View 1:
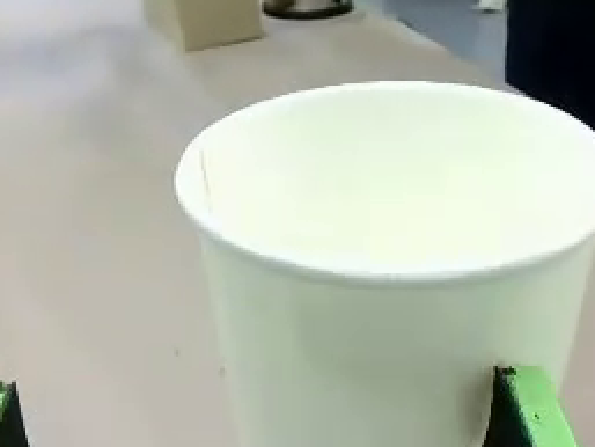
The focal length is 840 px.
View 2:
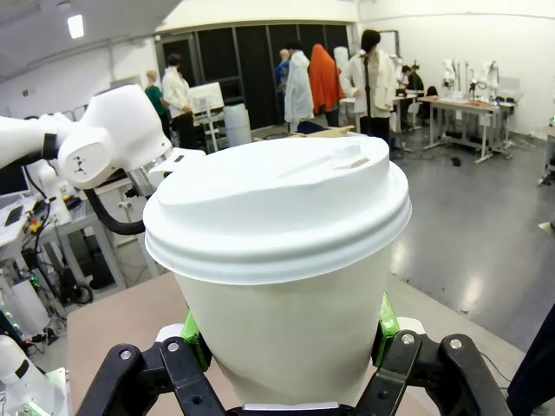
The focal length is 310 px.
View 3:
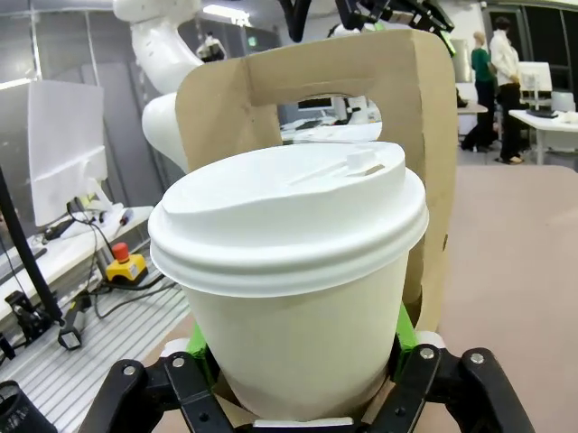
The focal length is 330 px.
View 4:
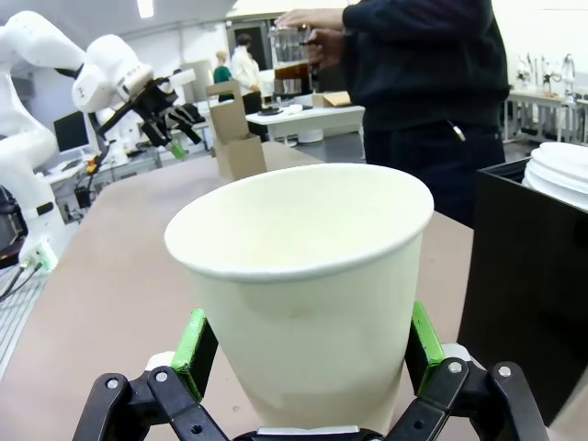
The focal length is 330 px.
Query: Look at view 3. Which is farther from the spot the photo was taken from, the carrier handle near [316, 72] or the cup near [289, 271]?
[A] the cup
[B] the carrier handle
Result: [B] the carrier handle
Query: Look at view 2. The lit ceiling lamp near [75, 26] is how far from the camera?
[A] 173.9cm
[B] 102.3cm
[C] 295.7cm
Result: [C] 295.7cm
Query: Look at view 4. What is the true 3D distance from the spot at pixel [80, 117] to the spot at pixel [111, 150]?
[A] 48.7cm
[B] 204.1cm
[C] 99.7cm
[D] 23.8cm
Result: [C] 99.7cm
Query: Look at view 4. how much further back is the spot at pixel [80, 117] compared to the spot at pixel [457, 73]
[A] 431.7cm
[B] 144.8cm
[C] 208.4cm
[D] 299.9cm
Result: [C] 208.4cm
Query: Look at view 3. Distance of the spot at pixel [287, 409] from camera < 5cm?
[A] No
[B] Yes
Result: [A] No
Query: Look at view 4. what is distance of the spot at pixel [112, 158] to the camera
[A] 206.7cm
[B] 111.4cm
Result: [A] 206.7cm
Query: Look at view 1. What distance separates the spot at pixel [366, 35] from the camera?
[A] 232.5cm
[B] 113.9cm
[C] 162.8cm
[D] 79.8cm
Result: [D] 79.8cm
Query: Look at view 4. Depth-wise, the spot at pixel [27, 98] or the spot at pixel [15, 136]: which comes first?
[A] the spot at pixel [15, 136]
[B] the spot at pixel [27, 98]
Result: [A] the spot at pixel [15, 136]
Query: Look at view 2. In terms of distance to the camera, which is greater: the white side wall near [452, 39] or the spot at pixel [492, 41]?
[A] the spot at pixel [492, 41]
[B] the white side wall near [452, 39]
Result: [B] the white side wall near [452, 39]
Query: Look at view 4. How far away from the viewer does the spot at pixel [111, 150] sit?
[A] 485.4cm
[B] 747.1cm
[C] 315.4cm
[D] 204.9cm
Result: [D] 204.9cm
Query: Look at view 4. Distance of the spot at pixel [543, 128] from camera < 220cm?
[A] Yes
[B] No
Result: [B] No
